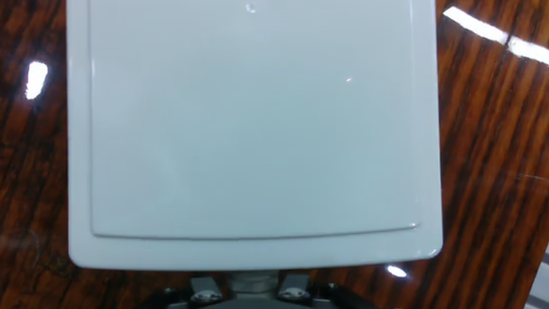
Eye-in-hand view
Please compare the point at column 40, row 11 and the point at column 251, row 180 and say which is nearer to the camera.
point at column 251, row 180
Range to the point at column 265, row 43? (in millimetres) Roughly is fine. Leave out the unit.
202
Find the depth of the point at column 473, row 135. (in millimetres) Roughly is fine. Leave out the unit.
409
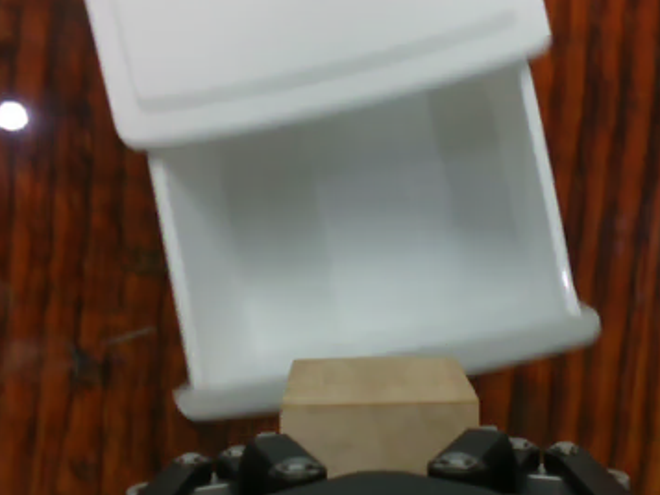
Range to the point at column 100, row 198? (in millimetres) Roughly is fine. Leave out the unit.
491
Find the depth of the point at column 119, row 425. (in millimetres) Roughly is fine. Leave out the unit.
497
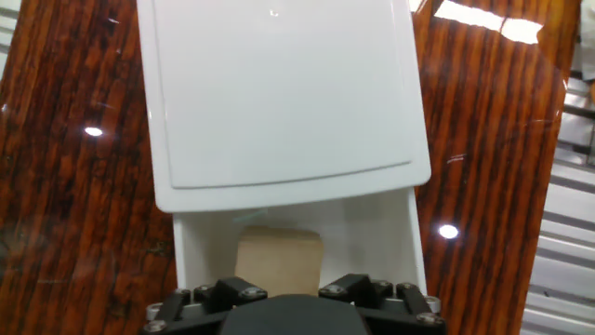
Range to the point at column 418, row 242? (in millimetres) Roughly is fine. Leave out the unit.
257
Find the depth of the point at column 541, row 60. (in millimetres) Roughly is fine. Leave out the unit.
454
